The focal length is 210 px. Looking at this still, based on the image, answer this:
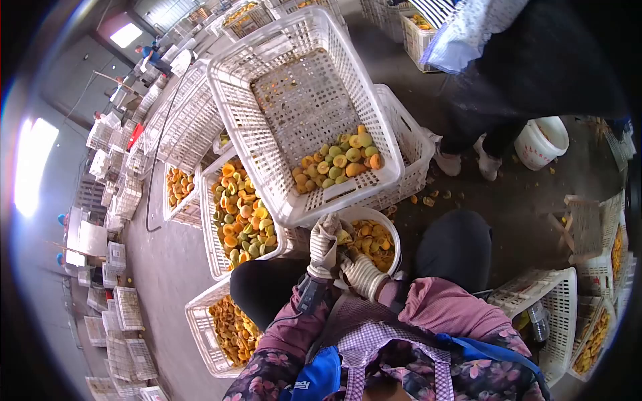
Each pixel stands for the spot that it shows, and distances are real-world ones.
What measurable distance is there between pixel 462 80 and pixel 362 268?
1.501 feet

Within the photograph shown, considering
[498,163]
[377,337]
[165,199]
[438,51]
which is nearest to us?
[438,51]

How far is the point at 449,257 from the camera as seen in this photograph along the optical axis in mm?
317

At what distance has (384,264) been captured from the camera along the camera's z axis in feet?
2.270

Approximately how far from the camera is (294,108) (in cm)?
67.5

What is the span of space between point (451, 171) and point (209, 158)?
3.981ft

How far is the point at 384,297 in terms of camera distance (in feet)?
1.087

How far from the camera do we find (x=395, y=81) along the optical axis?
972mm

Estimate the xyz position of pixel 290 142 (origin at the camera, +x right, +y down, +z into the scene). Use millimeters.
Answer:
(-145, -233, 729)

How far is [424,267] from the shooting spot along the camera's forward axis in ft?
1.165

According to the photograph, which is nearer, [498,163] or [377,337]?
[377,337]

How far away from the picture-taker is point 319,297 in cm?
35.0

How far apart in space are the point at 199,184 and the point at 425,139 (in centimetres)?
95.0

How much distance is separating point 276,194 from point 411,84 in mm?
938

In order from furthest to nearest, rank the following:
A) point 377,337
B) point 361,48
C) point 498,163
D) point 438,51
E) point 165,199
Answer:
point 361,48 → point 165,199 → point 498,163 → point 377,337 → point 438,51

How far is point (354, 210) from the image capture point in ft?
2.084

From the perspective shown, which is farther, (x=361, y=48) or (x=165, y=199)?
(x=361, y=48)

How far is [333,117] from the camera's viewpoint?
69.7cm

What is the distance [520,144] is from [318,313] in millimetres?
991

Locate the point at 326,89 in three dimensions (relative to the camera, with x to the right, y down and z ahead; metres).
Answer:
(-0.011, -0.416, 0.654)

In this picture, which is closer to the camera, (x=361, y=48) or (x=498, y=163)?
(x=498, y=163)

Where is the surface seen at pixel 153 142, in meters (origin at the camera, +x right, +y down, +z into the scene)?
(-0.762, -0.274, 0.609)

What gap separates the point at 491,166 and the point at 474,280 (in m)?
0.560
